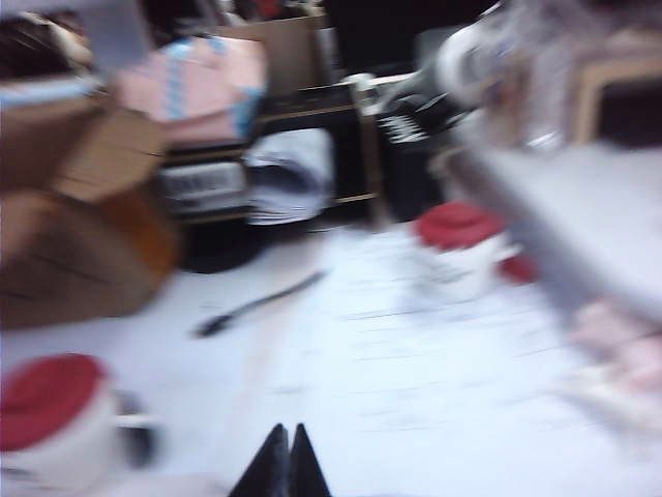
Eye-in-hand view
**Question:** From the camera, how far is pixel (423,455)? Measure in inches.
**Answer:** 10.2 inches

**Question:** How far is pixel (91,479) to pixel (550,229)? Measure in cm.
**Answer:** 35.2 centimetres

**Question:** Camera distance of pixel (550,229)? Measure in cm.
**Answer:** 37.0 centimetres

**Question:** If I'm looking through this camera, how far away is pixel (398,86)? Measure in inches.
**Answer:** 28.2 inches

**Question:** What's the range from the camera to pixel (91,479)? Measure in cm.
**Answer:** 26.0 centimetres

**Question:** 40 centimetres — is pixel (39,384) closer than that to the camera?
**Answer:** Yes

